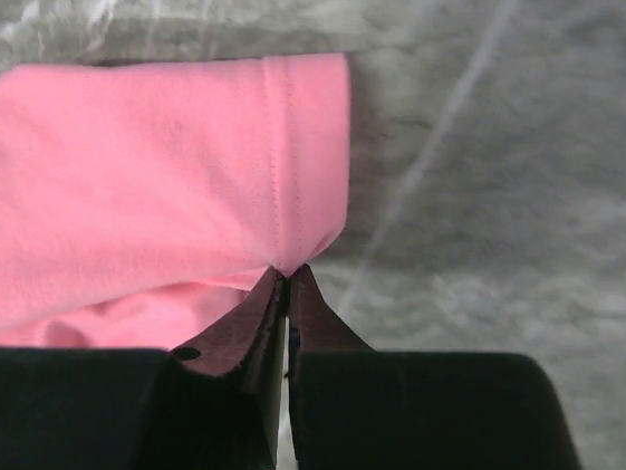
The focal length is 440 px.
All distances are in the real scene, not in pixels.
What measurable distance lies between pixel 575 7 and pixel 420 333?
0.12 meters

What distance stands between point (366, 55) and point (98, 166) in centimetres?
9.3

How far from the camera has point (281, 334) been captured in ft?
0.29

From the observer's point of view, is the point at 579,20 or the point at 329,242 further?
the point at 329,242

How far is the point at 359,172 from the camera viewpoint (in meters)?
0.15

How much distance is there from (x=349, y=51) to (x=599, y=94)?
0.07 meters

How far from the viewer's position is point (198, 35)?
0.13 metres

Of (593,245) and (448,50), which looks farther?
(593,245)

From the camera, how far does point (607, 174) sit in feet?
0.46

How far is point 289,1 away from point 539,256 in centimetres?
12.0

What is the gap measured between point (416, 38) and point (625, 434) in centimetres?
19.6

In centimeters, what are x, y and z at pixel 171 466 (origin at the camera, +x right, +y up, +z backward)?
(-1.2, -1.9, -3.7)

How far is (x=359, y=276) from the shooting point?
0.17m

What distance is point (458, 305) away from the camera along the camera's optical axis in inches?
6.72

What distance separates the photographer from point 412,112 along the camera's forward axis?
13.5cm

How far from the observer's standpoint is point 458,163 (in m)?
0.14

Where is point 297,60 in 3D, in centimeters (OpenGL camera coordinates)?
(-0.5, 5.1, -12.8)

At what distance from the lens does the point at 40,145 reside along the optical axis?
0.468ft

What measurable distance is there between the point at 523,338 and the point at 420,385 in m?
0.17

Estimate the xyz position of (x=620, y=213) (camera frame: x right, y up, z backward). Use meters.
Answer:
(0.103, 0.007, -0.146)
